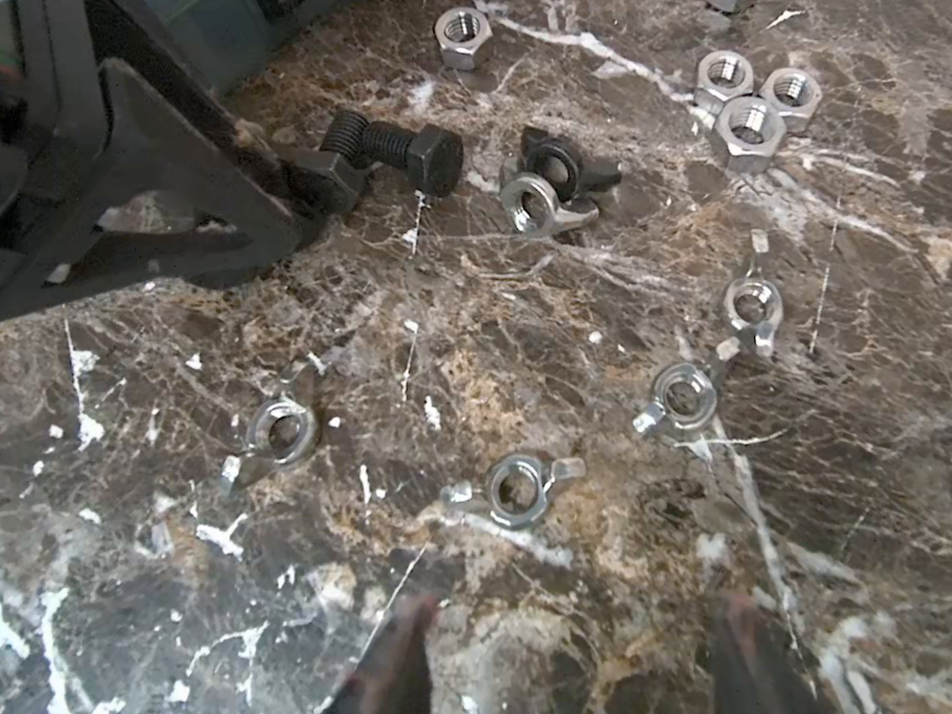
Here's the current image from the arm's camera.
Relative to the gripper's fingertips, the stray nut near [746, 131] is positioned 0.07 m to the right, 0.02 m up and 0.18 m forward.
